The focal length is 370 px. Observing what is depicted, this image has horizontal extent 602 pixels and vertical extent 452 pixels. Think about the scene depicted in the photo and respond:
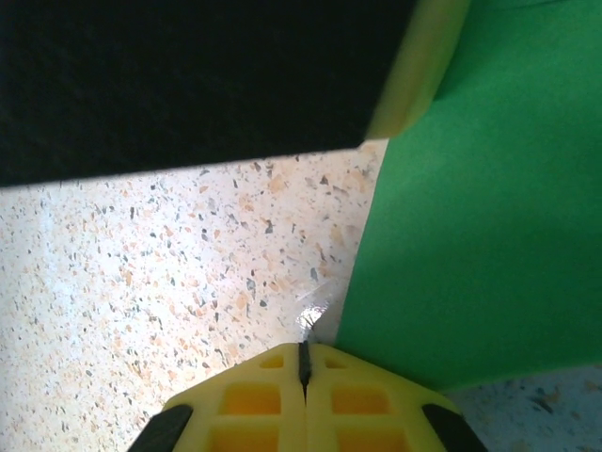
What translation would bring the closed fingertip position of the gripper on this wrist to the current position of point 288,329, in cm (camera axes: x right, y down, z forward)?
(-0.5, -0.8, 0.4)

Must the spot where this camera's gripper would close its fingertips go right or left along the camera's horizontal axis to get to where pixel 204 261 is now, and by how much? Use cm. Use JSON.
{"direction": "left", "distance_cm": 3.1}

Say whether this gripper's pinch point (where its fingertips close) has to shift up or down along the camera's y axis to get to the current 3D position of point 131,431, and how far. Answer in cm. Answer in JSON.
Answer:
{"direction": "down", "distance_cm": 4.7}

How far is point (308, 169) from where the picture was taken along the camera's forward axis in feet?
0.29

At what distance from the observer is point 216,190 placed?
0.10m

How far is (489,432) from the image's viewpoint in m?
0.07

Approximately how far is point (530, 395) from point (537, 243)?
29 mm

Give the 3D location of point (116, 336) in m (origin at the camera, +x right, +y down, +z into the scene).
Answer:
(-0.073, 0.042, 0.143)

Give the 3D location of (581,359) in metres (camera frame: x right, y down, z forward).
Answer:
(0.049, 0.023, 0.063)

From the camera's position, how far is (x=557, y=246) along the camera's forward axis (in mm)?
63

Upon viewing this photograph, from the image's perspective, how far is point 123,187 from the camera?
12.8 centimetres

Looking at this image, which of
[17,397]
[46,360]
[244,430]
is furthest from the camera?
[17,397]

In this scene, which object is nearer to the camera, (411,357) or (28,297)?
(411,357)

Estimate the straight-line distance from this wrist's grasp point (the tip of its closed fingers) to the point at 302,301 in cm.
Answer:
1.6

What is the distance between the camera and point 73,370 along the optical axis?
166 millimetres

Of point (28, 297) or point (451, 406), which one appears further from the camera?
point (28, 297)

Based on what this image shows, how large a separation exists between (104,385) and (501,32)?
0.584 ft

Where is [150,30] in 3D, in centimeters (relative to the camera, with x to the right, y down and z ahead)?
(-1.0, -1.3, 2.4)

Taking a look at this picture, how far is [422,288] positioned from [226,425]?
0.149ft

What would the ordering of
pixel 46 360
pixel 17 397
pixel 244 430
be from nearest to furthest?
1. pixel 244 430
2. pixel 46 360
3. pixel 17 397

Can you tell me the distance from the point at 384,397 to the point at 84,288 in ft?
0.44

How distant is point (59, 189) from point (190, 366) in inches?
3.68

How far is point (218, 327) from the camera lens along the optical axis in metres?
0.11

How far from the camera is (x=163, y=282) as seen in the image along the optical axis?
0.403 feet

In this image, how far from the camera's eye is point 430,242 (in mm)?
75

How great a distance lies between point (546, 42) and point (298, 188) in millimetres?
55

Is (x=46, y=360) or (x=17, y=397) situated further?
(x=17, y=397)
